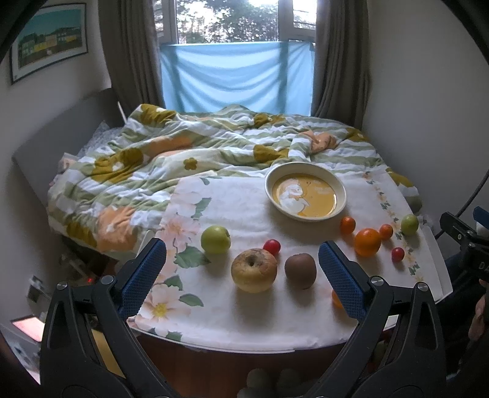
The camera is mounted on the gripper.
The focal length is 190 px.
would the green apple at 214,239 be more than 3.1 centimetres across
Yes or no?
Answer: Yes
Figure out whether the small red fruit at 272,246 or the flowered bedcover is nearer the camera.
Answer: The small red fruit
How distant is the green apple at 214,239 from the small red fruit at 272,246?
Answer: ~10.3 centimetres
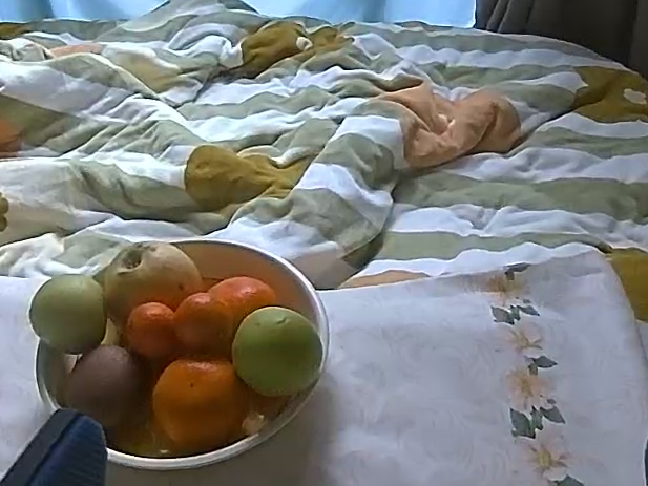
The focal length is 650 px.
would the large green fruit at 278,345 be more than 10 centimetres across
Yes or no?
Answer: No
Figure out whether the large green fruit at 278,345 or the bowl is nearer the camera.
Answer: The large green fruit
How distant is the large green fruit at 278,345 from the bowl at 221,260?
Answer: ~14.5 centimetres
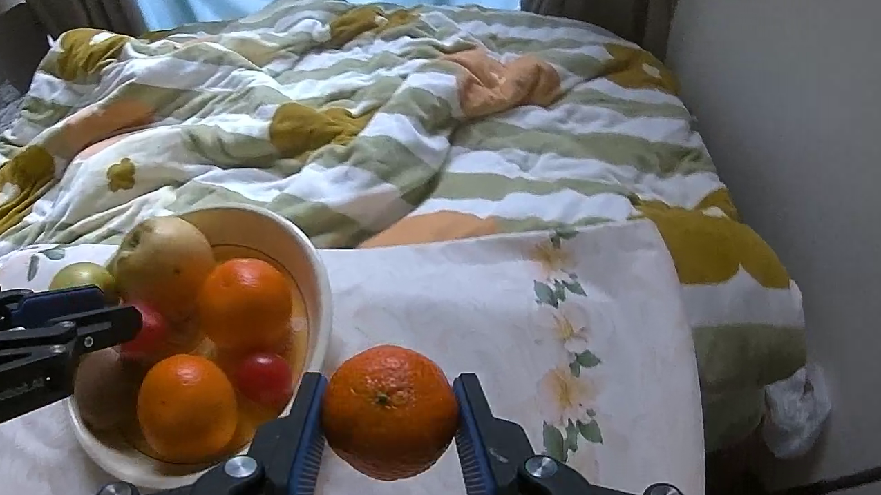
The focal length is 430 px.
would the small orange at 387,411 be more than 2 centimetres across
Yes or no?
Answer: Yes
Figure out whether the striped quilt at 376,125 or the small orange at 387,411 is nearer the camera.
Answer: The small orange
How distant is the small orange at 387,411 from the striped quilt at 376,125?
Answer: ~54.9 centimetres
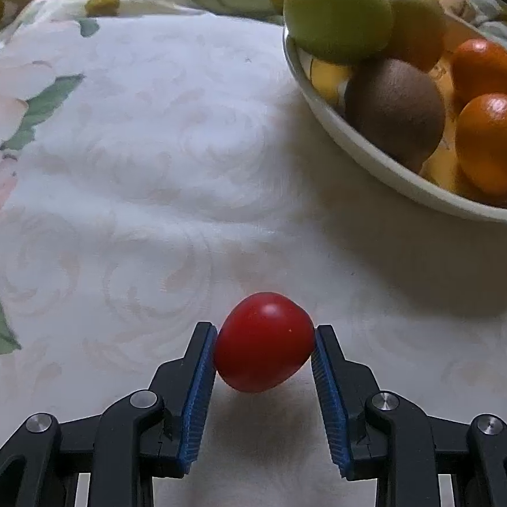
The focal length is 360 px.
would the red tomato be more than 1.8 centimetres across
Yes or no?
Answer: Yes
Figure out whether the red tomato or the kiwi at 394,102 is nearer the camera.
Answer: The red tomato
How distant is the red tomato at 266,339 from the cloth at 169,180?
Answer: ~9.6 centimetres
